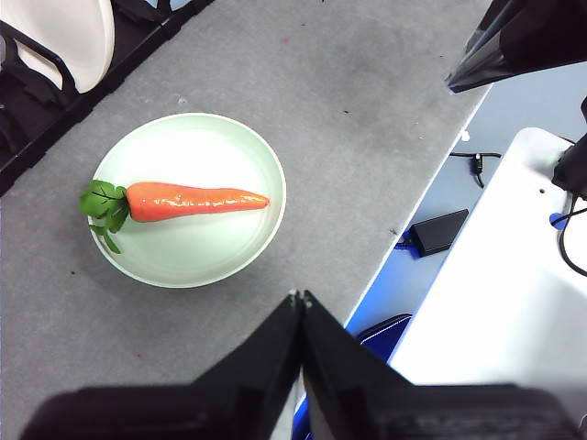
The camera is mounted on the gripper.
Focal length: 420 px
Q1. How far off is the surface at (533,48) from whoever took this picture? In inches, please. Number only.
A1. 7.5

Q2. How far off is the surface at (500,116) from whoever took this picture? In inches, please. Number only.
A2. 54.1

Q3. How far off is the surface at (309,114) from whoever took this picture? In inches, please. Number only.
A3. 19.6

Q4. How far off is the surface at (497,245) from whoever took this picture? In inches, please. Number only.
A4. 16.9

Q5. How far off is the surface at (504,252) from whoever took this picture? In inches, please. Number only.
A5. 16.8

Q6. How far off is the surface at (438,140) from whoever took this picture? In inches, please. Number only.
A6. 19.1

